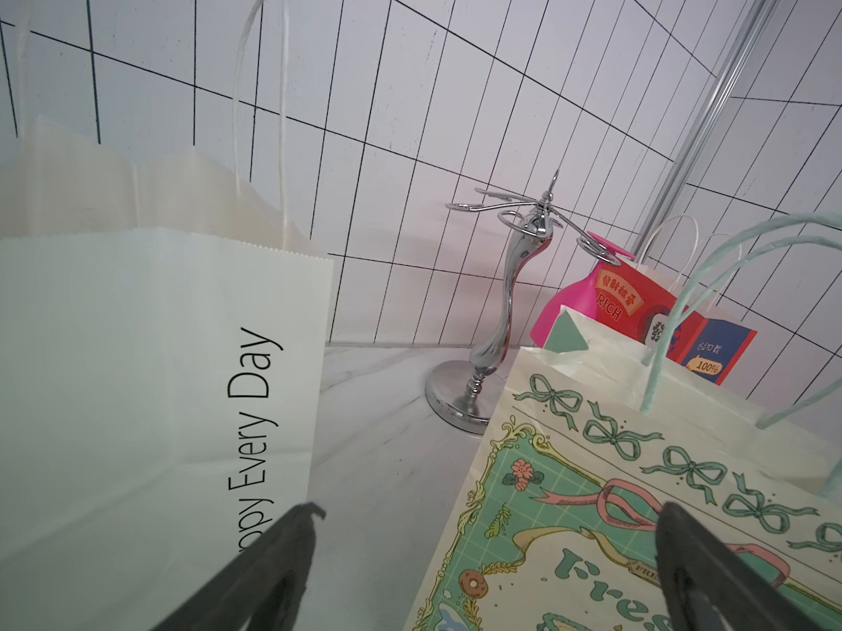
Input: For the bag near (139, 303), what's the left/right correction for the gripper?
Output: 12.7 cm to the left
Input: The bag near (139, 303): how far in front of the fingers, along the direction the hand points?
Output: approx. 6.1 cm
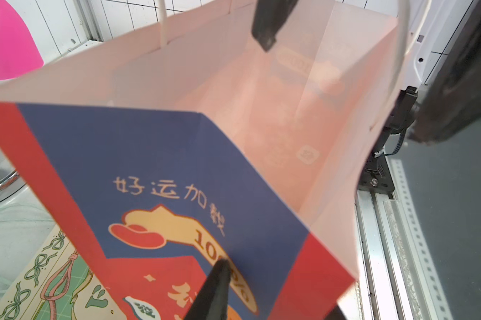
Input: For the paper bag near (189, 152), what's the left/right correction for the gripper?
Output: 2.2 cm to the left
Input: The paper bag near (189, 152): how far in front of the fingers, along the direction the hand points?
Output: approx. 0.8 cm
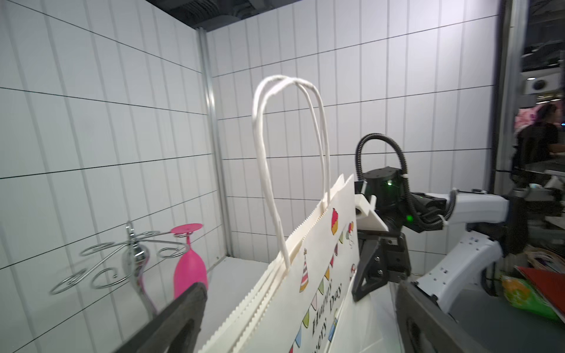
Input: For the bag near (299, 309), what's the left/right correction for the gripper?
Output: 0.4 cm to the right
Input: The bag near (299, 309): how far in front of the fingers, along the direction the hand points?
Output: approx. 2.2 cm
